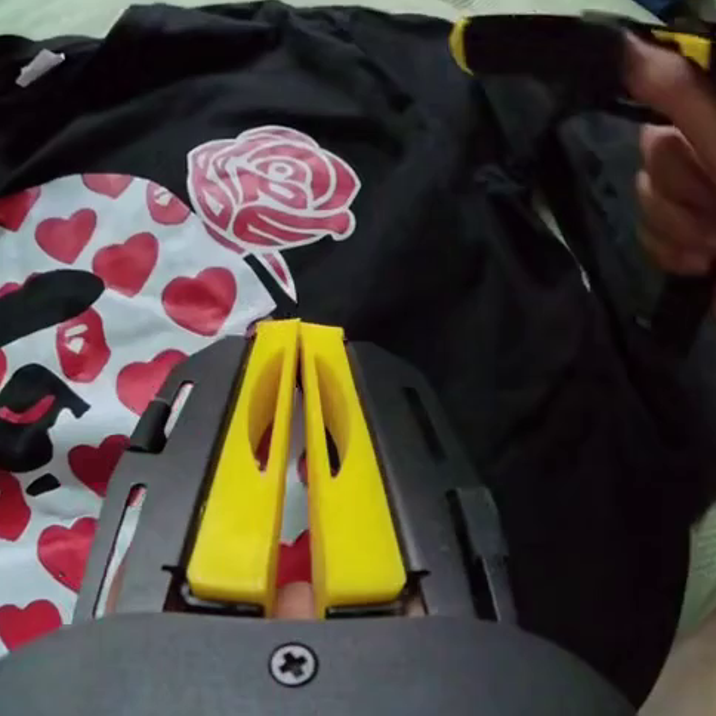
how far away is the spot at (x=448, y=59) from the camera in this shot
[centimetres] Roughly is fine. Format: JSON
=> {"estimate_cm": 29}
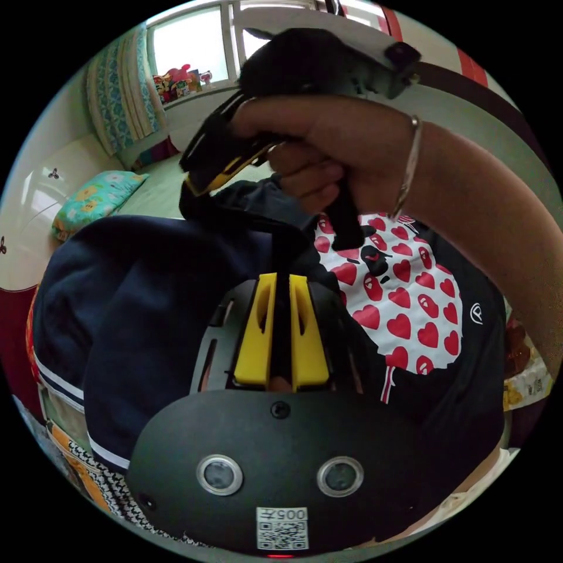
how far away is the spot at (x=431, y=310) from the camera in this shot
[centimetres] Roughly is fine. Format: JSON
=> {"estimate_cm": 19}
